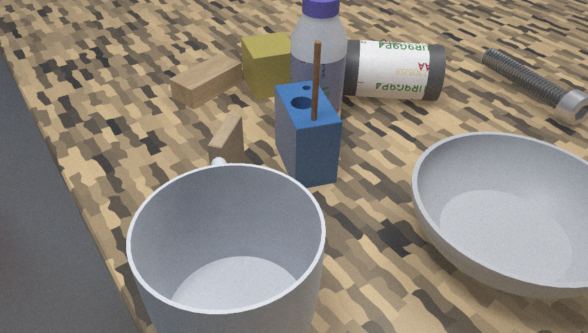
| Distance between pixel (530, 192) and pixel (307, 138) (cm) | 17.7 |
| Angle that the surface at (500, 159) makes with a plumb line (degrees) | 32 |
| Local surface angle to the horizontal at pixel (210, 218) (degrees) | 87 |
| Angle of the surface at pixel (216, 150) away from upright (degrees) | 1 |
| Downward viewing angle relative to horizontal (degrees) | 41 |
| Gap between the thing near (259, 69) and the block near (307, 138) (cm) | 7.4 |
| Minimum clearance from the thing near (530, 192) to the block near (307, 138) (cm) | 5.7 |
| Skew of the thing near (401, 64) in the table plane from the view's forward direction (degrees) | 85 |
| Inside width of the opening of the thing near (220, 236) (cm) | 9.4 |
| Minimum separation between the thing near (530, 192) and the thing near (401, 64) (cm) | 9.1 |
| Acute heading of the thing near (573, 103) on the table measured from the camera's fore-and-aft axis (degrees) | 27 |
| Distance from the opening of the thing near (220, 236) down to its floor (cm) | 7.8 |
